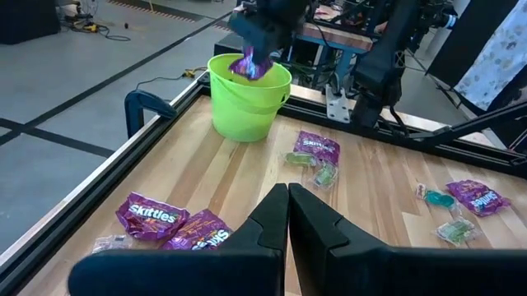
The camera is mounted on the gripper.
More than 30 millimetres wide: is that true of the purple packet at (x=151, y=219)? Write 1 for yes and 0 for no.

1

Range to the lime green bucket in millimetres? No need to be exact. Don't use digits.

four hundred twenty-one millimetres

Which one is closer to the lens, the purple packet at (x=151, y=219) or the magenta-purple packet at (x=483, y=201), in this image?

the purple packet

